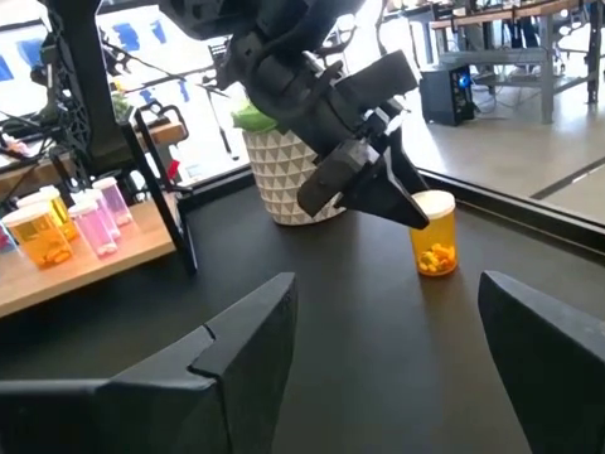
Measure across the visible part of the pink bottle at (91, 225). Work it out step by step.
Physical span: about 6.5 cm
Opposite edges: (79, 201), (106, 254)
Apparent span = sqrt((106 - 79)^2 + (254 - 201)^2) = 59 px
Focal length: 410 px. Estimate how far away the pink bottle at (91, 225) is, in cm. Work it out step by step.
Depth = focal length * physical span / apparent span = 410 * 6.5 / 59 = 45.2 cm
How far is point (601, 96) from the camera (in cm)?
317.3
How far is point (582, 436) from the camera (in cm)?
6.7
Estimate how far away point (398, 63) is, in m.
0.301
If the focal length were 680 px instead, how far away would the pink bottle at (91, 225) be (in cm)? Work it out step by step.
Depth = focal length * physical span / apparent span = 680 * 6.5 / 59 = 74.9 cm
